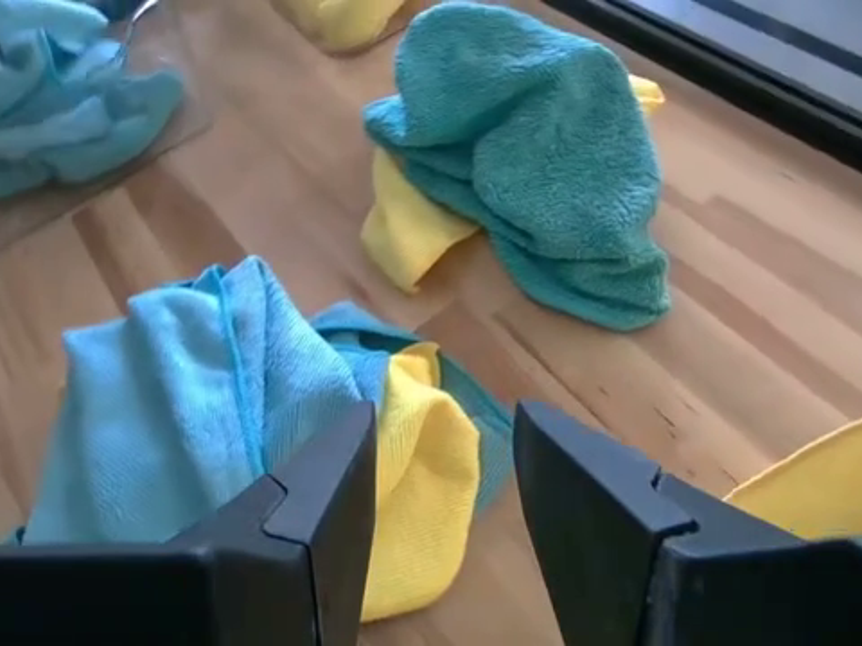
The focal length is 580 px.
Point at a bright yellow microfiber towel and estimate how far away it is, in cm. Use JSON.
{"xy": [426, 429], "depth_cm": 26.0}
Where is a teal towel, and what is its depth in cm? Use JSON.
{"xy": [514, 128], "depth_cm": 32.0}
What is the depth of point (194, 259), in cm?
39.1
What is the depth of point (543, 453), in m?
0.089
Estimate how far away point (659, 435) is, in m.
0.287
